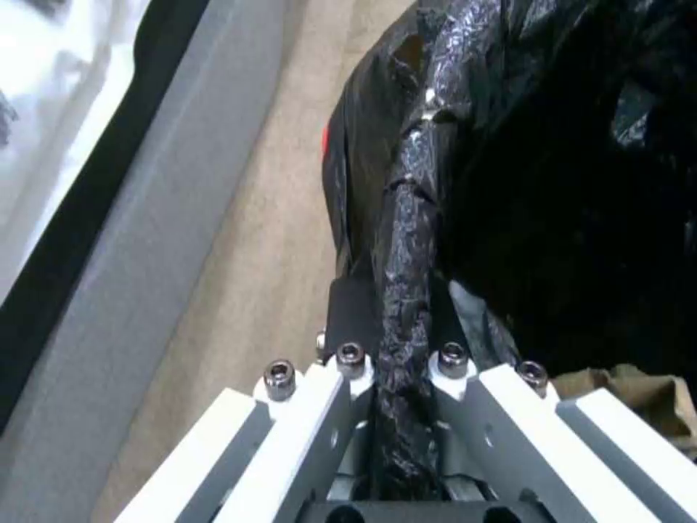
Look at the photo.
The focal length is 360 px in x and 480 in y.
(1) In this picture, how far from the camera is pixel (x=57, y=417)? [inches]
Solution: 14.5 inches
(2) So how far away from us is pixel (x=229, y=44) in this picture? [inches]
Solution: 21.6 inches
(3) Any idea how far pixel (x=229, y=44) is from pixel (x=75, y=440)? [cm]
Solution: 45.0 centimetres
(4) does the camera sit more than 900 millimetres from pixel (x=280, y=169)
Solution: no
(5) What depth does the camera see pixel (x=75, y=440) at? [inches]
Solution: 15.6 inches
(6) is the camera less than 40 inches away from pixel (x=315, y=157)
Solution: yes
